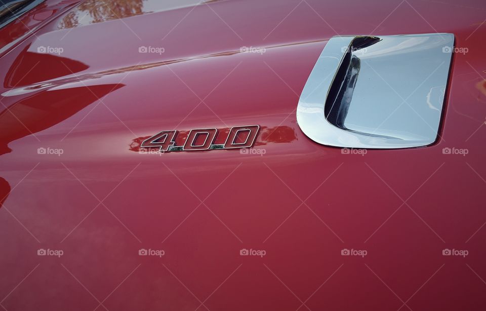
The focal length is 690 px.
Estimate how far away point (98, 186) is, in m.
0.651
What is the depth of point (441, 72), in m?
0.632
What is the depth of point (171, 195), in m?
0.628
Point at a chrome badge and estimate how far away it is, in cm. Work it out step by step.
Position in the image: (203, 139)
Endpoints: (140, 144), (257, 133)
Apparent size = √((257 - 140)² + (144 - 133)²) = 118 px
Actual size ≈ 11.0 cm
Distance from the camera = focal length · actual size / apparent size = 690 · 11.0 / 118 = 64.3 cm
